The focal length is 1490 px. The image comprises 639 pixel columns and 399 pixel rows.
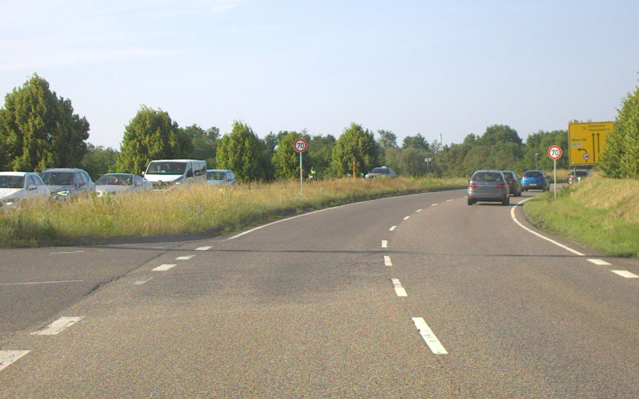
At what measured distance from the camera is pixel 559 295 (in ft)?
61.7

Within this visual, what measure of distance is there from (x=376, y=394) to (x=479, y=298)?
801cm

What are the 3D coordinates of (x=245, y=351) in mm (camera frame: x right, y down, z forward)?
(-623, 1274, 12531)

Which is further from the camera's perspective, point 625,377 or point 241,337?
point 241,337

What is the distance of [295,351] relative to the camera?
40.9 feet

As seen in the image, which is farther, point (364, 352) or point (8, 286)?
point (8, 286)

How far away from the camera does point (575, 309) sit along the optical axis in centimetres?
1688

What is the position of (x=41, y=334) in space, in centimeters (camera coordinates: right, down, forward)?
(-257, 124, 1371)

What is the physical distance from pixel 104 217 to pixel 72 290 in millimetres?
11970

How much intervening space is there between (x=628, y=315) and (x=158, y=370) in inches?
273

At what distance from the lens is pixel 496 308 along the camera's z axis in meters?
17.1

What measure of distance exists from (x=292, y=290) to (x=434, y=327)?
4.71 meters

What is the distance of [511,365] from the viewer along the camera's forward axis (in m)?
11.7

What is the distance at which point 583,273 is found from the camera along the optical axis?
2322cm

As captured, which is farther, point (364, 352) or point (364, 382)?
point (364, 352)

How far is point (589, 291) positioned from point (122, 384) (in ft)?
33.7

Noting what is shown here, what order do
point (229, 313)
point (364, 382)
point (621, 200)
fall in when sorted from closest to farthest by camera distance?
point (364, 382), point (229, 313), point (621, 200)

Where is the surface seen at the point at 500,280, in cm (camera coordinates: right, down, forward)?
(258, 115, 2121)

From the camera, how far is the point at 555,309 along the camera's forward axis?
16862 millimetres

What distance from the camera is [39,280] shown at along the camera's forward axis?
20.1 meters

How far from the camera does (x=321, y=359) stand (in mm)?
12161

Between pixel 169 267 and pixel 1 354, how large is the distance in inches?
432

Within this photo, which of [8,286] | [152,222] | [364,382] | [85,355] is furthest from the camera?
[152,222]
